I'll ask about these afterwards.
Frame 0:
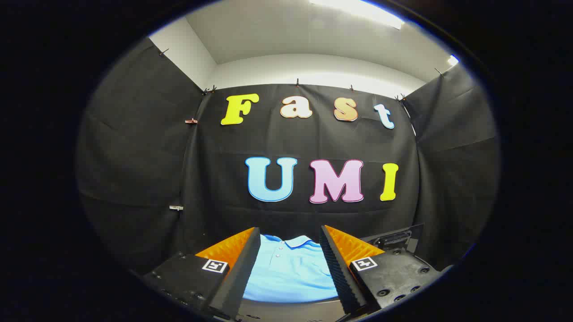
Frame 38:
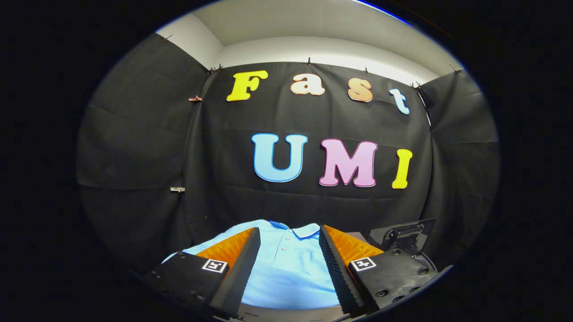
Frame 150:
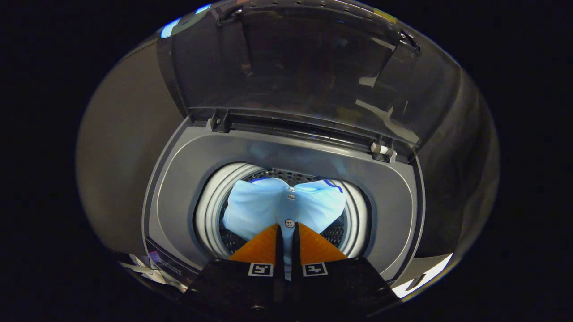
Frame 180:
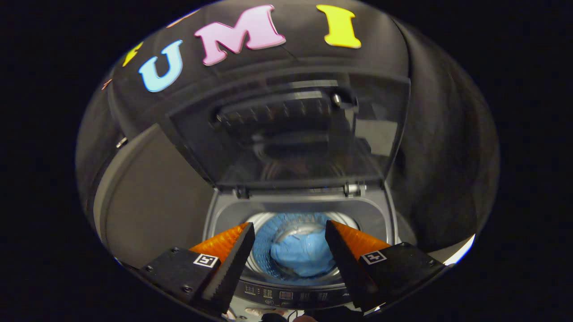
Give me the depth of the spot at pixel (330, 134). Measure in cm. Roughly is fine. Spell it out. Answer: Twenty-one centimetres.
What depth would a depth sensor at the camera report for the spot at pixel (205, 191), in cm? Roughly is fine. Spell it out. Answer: Thirty-three centimetres.
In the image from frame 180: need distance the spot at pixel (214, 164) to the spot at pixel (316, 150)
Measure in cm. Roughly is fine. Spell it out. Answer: Twenty-one centimetres.
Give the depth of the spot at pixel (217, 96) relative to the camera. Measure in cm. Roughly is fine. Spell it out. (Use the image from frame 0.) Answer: One hundred seven centimetres.
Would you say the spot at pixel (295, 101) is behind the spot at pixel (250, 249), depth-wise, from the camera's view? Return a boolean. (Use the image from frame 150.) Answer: True
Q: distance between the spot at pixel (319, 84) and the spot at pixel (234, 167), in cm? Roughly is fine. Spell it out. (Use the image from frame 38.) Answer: Eighty-six centimetres.
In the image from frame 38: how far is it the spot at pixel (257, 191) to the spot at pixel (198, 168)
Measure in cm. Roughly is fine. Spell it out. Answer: Forty-seven centimetres.
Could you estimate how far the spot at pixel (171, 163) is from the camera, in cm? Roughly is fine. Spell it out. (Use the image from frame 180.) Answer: Twenty-three centimetres.
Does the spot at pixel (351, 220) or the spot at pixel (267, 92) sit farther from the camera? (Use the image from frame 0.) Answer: The spot at pixel (267, 92).
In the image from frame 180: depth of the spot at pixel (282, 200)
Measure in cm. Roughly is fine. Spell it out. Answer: Twenty-nine centimetres.
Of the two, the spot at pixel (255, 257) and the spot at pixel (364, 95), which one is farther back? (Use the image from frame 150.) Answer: The spot at pixel (364, 95).
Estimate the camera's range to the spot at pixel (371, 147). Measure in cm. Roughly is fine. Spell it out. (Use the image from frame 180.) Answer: Twenty-two centimetres.
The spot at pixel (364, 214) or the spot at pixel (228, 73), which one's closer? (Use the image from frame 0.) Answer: The spot at pixel (364, 214).
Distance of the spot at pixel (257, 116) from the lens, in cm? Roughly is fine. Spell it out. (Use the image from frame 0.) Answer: Ninety-nine centimetres.
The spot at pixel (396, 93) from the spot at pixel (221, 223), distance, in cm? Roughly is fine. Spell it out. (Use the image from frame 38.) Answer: One hundred seventy-three centimetres.
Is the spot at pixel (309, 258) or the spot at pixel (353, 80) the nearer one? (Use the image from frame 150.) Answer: The spot at pixel (309, 258).
